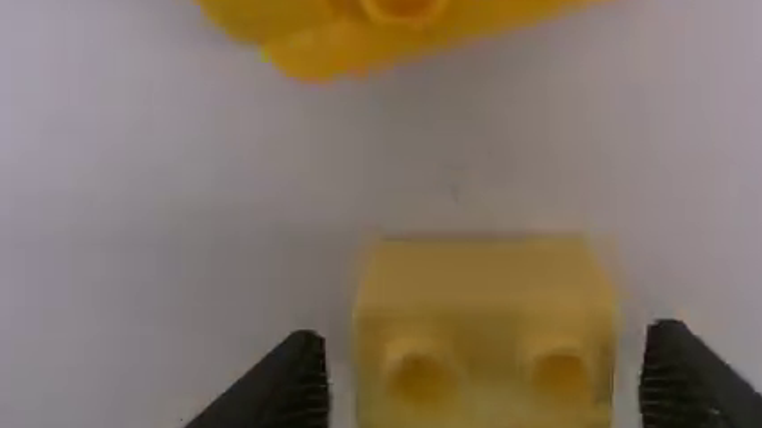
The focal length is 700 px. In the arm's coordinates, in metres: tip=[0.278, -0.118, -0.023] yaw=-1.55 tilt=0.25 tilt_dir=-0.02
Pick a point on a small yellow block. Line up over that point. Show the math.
Small yellow block: at (483, 294)
Where the gripper would land: (487, 366)
Gap right in the image ~ 0.000 m
Gap up in the image ~ 0.013 m
Image right, in the arm's axes = (cos(yaw), sin(yaw)) = (cos(-1.55), sin(-1.55)) = (0.021, -1.000)
Image up, in the arm's axes = (-sin(yaw), cos(yaw)) = (1.000, 0.021)
Move = gap right * image right + gap up * image up = 0.000 * (0.021, -1.000) + 0.013 * (1.000, 0.021) = (0.013, 0.000) m
New position = tip + move = (0.278, -0.118) + (0.013, 0.000) = (0.291, -0.118) m
Length of the move = sqrt(0.013**2 + 0.000**2) = 0.013 m
Lined up before the move (within 0.02 m)? 0.013 < 0.02, so yes
